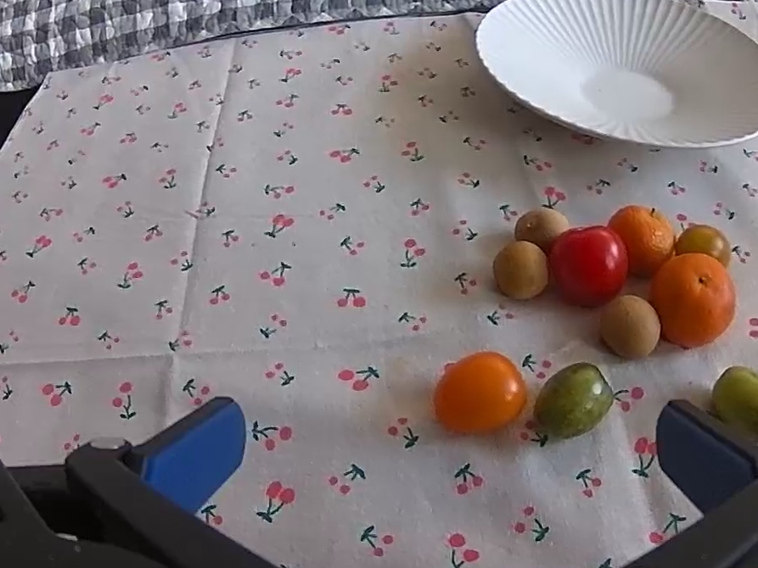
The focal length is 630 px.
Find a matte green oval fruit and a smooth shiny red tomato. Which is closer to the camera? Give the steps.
Matte green oval fruit: at (575, 398), depth ≈ 24.6 cm
Smooth shiny red tomato: at (588, 261), depth ≈ 29.0 cm
Depths: 24.6 < 29.0
Answer: matte green oval fruit
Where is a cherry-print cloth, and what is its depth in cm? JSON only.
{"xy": [277, 223], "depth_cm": 34.7}
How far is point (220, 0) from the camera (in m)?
0.480
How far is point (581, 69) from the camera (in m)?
0.442
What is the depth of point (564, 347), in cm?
28.8
